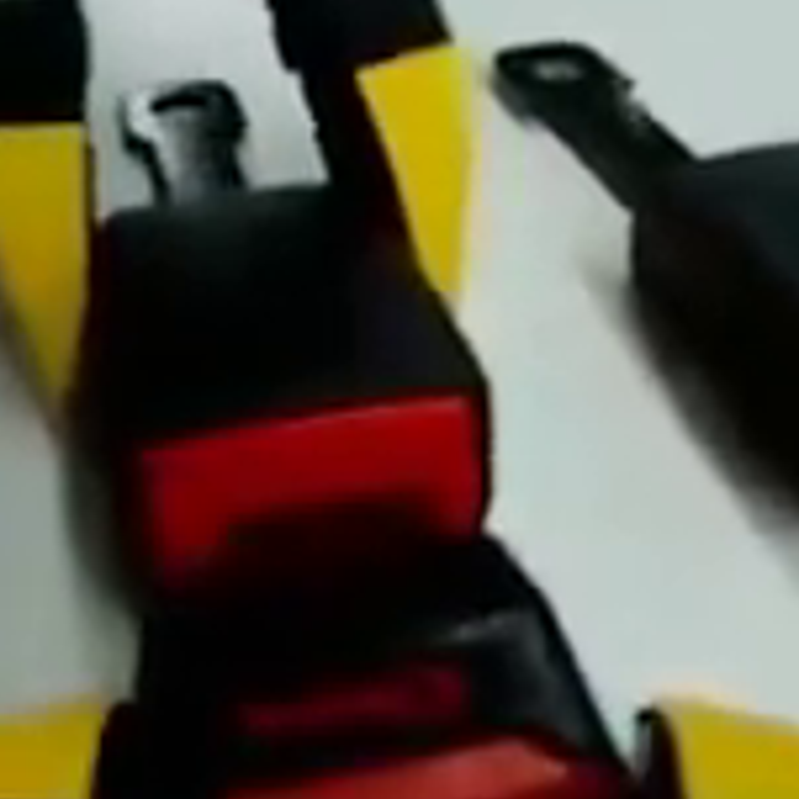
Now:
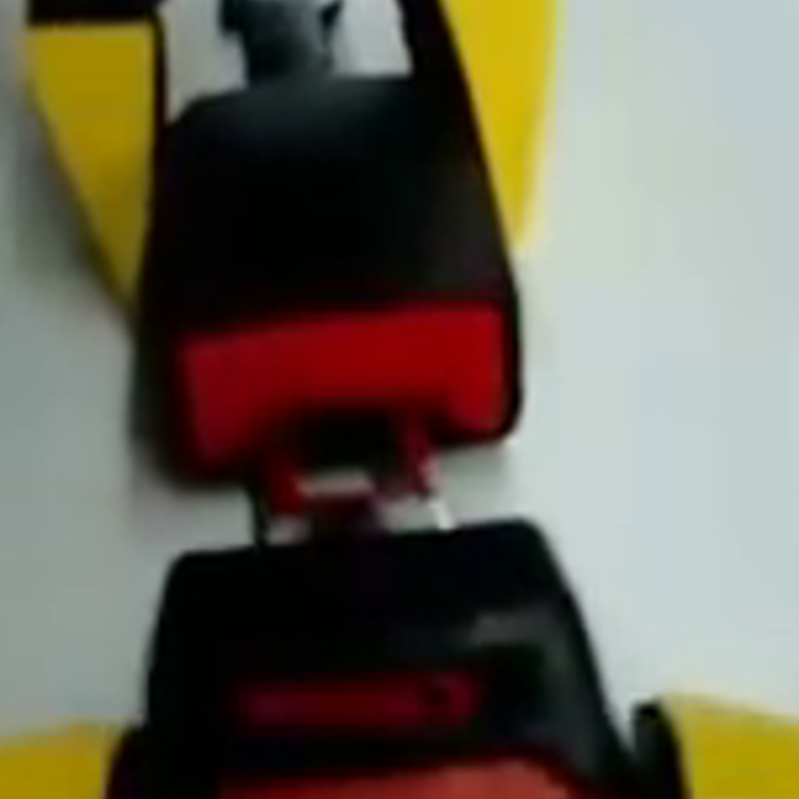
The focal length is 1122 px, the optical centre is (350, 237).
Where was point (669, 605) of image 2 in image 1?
out of view
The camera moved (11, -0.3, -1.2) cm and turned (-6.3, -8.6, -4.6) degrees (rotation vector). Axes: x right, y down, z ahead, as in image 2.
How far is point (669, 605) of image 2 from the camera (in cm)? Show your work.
In image 1: out of view, so can't triangulate
Estimated depth ≈ 13.9 cm
